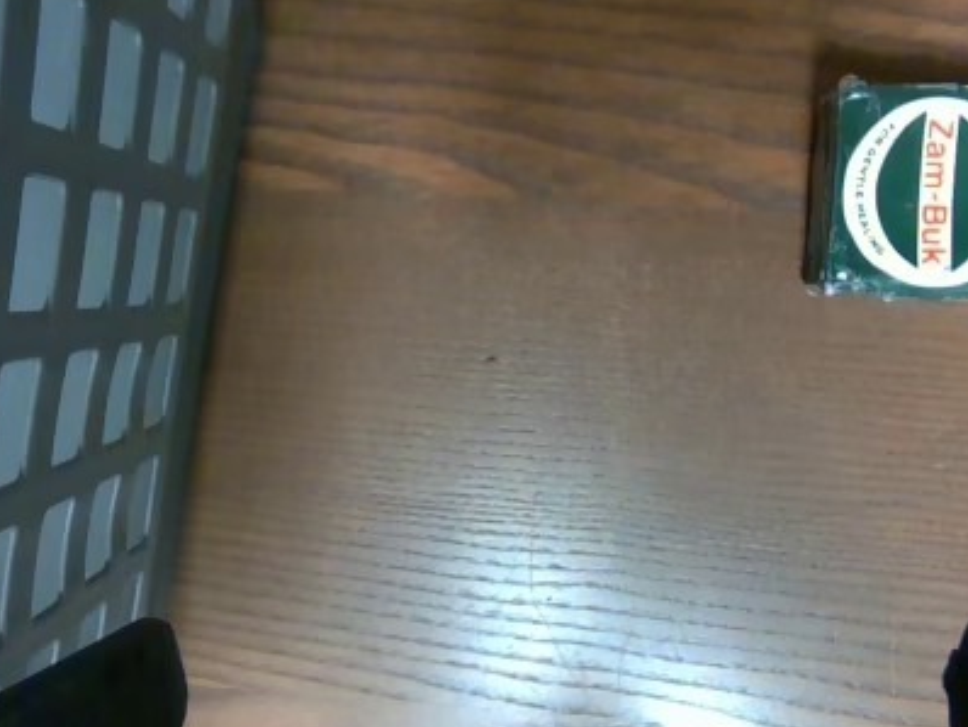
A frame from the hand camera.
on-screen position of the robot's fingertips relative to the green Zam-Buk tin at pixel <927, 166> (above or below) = below
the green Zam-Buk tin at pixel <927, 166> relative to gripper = 11 centimeters to the right / 3 centimeters up / 17 centimeters forward
